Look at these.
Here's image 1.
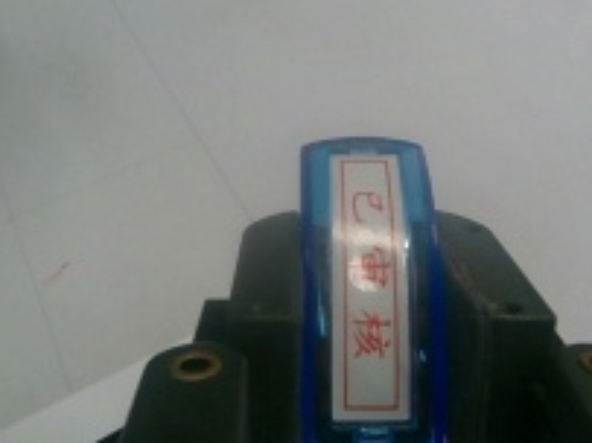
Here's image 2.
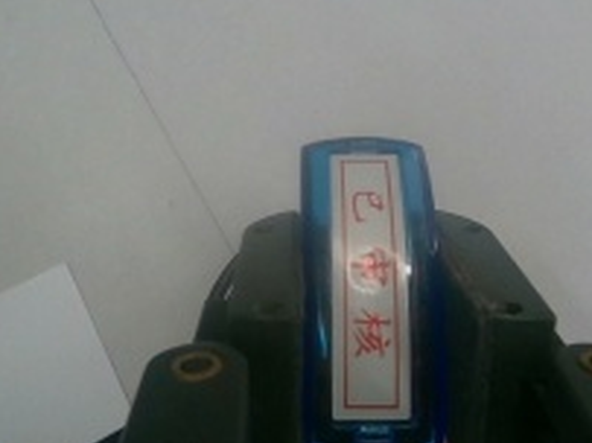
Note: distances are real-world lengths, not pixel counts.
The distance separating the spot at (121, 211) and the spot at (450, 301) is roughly 107 millimetres.
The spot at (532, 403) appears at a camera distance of 73 millimetres.
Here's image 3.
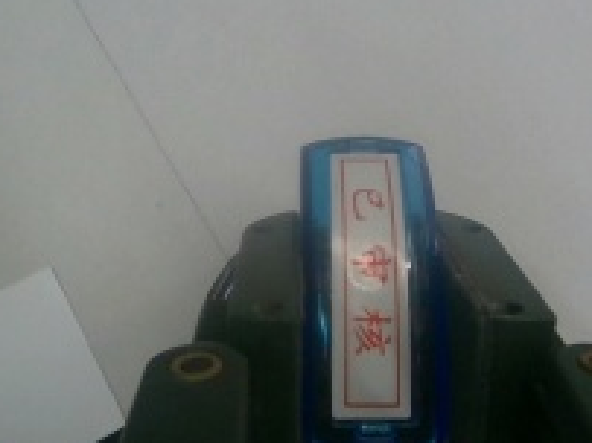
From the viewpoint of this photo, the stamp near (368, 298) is 85 millimetres away.
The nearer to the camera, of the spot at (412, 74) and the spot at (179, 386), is the spot at (179, 386).
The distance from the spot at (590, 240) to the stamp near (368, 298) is 106 millimetres.
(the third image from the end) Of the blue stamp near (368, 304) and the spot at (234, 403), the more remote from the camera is the blue stamp near (368, 304).
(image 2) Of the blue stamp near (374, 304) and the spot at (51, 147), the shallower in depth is the blue stamp near (374, 304).
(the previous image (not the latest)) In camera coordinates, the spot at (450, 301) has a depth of 82 millimetres.
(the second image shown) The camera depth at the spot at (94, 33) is 189 millimetres.
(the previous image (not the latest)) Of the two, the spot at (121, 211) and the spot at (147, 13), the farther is the spot at (147, 13).
